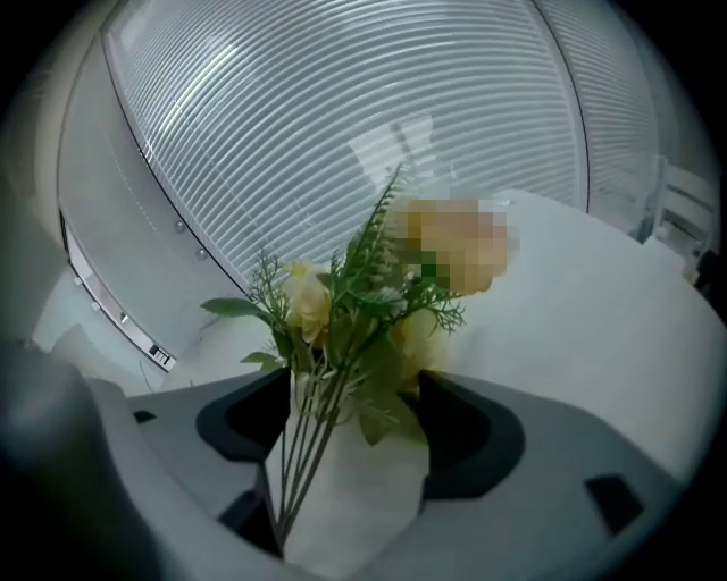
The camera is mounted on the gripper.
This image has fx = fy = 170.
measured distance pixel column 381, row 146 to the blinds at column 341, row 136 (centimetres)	8
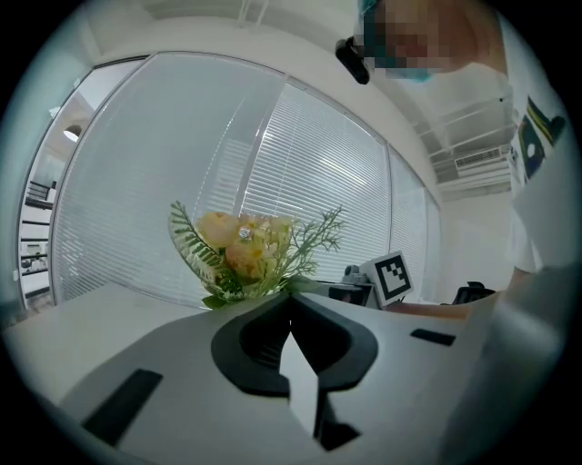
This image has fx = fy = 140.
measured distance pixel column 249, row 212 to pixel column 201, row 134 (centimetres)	43
